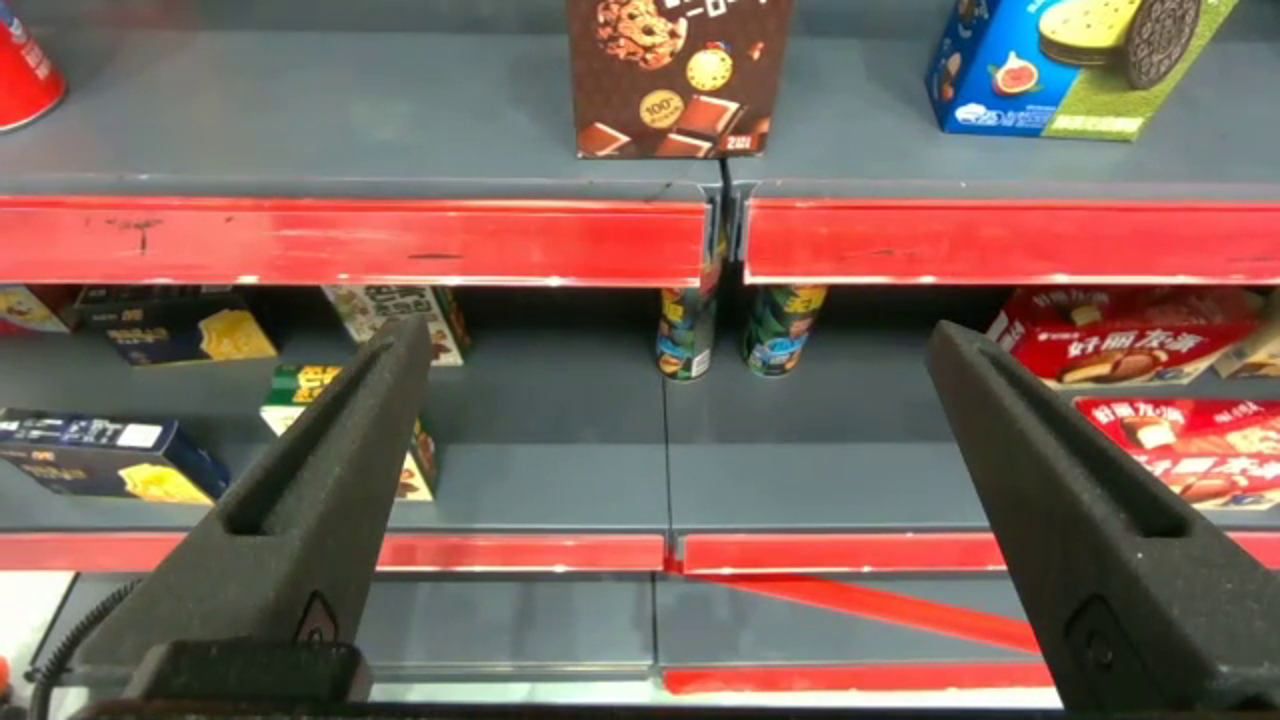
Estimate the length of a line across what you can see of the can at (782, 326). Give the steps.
True size ≈ 6.1 cm
Opposite edges: (750, 314), (808, 337)
Size in pixels = √((808 - 750)² + (337 - 314)²) = 62 px
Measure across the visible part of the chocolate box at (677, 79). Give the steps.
True size ≈ 9.0 cm
Opposite edges: (573, 79), (779, 79)
Size in pixels = 779 - 573 = 206 px
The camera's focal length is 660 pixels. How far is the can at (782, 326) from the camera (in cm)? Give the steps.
Depth = focal length · true size / size in pixels = 660 · 6.1 / 62 = 64.9 cm
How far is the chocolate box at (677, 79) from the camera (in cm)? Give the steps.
Depth = focal length · true size / size in pixels = 660 · 9.0 / 206 = 28.8 cm
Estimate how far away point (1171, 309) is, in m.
0.616
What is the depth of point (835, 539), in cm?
60.1
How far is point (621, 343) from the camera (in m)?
0.717
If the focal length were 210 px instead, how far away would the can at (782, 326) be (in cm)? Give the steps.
Depth = focal length · true size / size in pixels = 210 · 6.1 / 62 = 20.7 cm
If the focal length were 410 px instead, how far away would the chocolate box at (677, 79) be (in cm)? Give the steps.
Depth = focal length · true size / size in pixels = 410 · 9.0 / 206 = 17.9 cm
